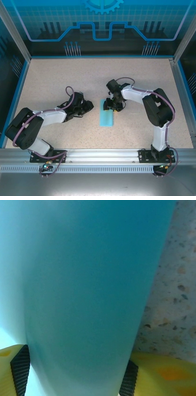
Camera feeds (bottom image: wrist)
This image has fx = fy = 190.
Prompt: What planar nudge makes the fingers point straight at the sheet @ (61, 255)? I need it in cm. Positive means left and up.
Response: 0.5, 5.1

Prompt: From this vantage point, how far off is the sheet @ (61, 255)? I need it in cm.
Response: 7.1

